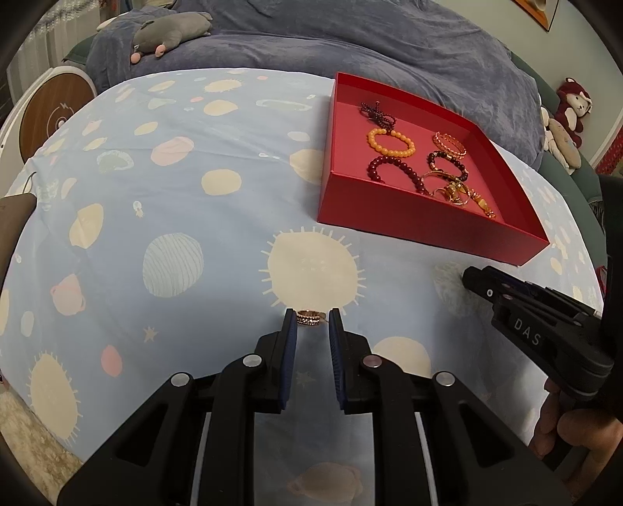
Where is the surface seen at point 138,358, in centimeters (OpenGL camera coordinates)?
(-10.2, -6.2, -10.3)

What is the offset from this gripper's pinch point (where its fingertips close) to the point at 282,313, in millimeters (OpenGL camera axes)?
(-17, -1, -6)

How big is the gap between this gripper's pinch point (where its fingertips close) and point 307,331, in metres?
0.011

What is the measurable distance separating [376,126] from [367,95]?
0.059 meters

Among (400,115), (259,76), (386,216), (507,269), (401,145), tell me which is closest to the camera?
(386,216)

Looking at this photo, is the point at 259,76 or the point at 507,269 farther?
the point at 259,76

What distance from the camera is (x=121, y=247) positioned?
13.5 cm

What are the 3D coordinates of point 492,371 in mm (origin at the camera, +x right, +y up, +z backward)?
(143, -94, -132)

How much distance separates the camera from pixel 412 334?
142 mm

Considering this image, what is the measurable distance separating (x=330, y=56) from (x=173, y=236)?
856mm

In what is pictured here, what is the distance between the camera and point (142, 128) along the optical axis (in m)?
0.212

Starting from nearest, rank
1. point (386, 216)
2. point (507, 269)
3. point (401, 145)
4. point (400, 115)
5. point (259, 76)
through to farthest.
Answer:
point (386, 216)
point (507, 269)
point (401, 145)
point (400, 115)
point (259, 76)

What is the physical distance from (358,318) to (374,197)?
0.076 m

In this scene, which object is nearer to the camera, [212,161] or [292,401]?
[292,401]

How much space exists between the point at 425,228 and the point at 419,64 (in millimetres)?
1185

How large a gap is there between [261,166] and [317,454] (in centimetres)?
21.7

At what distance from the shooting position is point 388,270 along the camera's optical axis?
165 mm

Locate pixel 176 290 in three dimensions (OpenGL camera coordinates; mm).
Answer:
(-84, -23, -130)

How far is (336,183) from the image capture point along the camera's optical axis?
0.457 ft

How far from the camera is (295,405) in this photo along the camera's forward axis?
0.110 meters

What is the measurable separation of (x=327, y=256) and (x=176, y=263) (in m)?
0.101

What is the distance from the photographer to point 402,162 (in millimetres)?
230

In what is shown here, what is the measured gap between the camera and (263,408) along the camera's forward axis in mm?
65

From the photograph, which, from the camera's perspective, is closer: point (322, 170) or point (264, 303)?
point (264, 303)

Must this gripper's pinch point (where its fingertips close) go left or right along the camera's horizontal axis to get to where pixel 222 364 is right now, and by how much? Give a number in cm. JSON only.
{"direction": "left", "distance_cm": 4.9}

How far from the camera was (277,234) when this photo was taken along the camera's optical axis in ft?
0.538

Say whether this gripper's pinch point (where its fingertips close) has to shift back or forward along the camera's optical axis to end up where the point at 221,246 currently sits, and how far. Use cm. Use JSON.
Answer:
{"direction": "forward", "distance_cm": 2.1}
